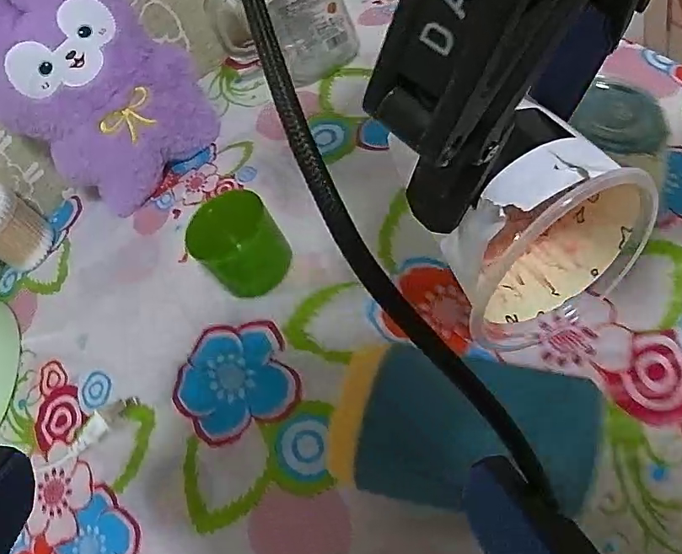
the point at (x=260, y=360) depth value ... 29.5 cm
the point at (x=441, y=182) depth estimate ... 14.5 cm
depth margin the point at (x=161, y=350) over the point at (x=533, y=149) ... 17.7 cm
